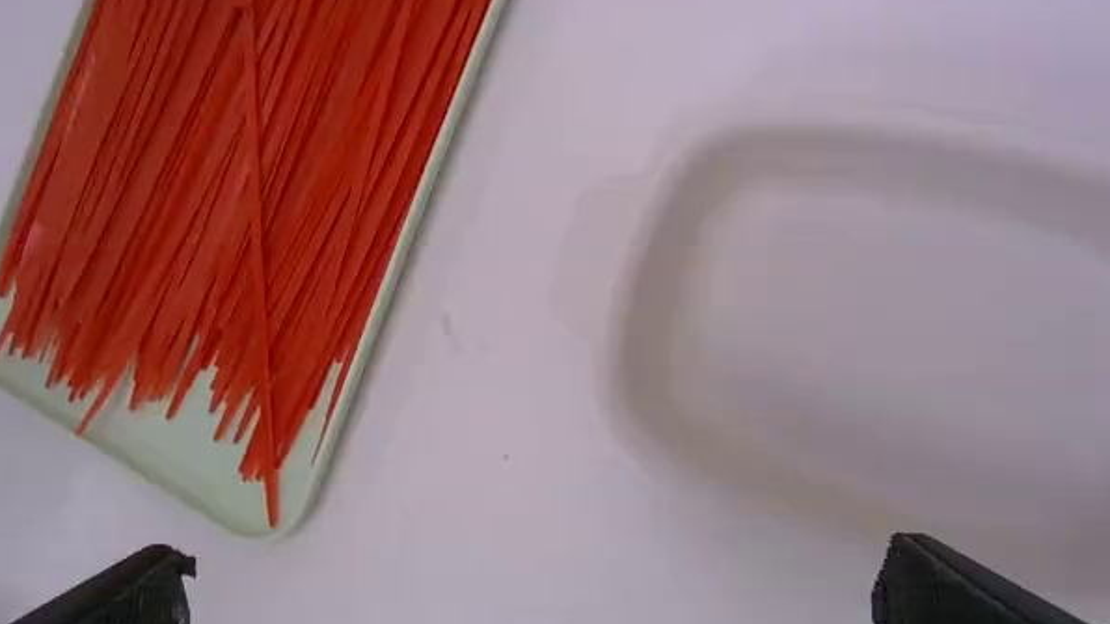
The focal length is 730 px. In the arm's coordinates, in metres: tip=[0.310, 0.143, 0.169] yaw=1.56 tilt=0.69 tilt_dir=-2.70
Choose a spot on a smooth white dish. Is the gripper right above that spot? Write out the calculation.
Smooth white dish: at (650, 326)
Where the gripper would land: (715, 479)
Error right in the picture ≈ -0.020 m
Error up in the picture ≈ 0.059 m
Picture right, in the arm's axes = (cos(yaw), sin(yaw)) = (cos(1.56), sin(1.56)) = (0.011, 1.000)
Picture up, in the arm's axes = (-sin(yaw), cos(yaw)) = (-1.000, 0.011)
Move = error right * picture right + error up * picture up = -0.020 * (0.011, 1.000) + 0.059 * (-1.000, 0.011) = (-0.059, -0.019) m
Goal = tip + move = (0.310, 0.143) + (-0.059, -0.019) = (0.251, 0.124) m
Distance to move = sqrt((-0.059)^2 + (-0.019)^2) = 0.062 m
Lined up (within 0.02 m)? 0.062 >= 0.02, so no
